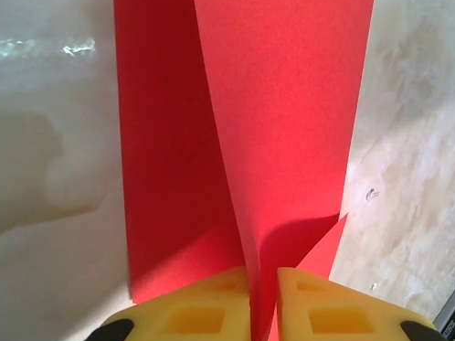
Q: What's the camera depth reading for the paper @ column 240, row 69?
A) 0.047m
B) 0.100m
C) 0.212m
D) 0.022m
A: B)
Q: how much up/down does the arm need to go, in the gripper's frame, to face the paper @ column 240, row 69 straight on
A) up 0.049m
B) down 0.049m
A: A)
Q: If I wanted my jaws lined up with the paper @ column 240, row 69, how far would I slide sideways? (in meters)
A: left 0.008m
